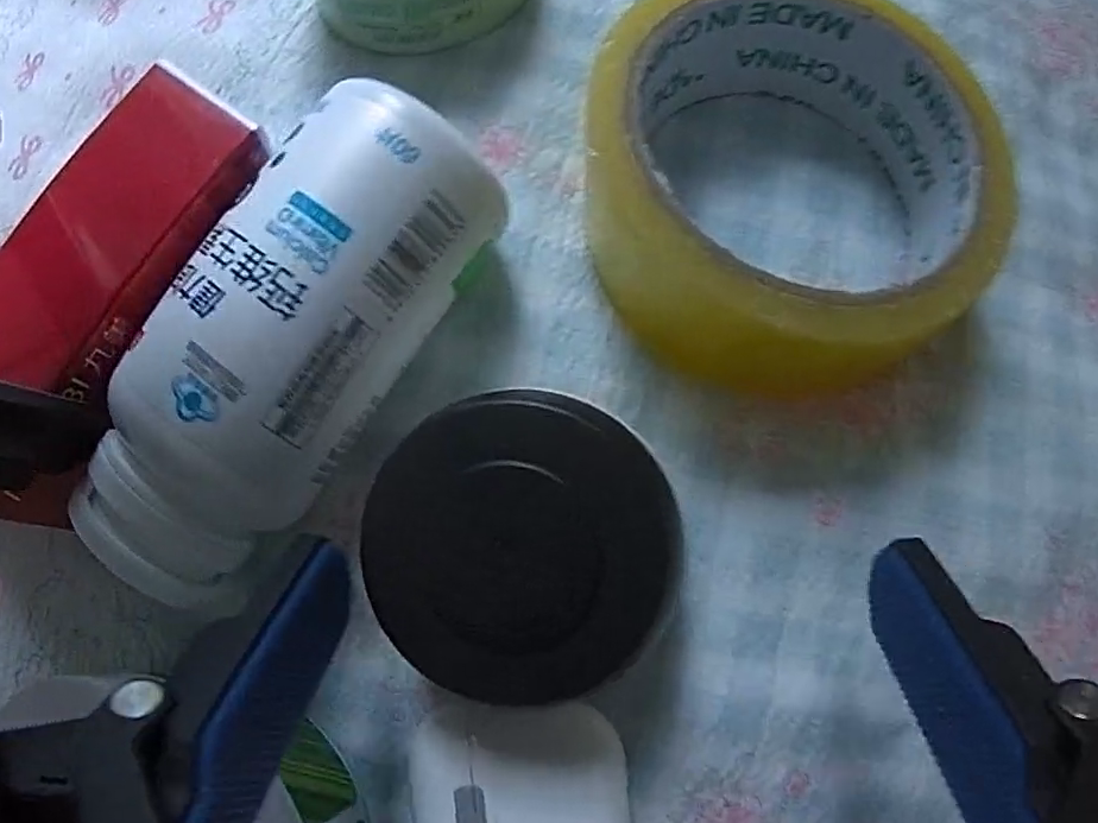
Q1. In the image, to move the red box near 118,241 to the black-lidded jar near 521,575, is the direction down or up?
A1. down

Q2. Taking the patterned cloth near 1018,583 as the reference point, is the bottle to the right or to the left in the picture?
A2. left

Q3. Could you check if the black-lidded jar near 521,575 is to the left or right of the yellow tape roll in this image?
A3. left

Q4. Picture the camera frozen in place: which way must the green-labelled jar near 309,814 move to reach the horizontal centre of the image?
A4. right

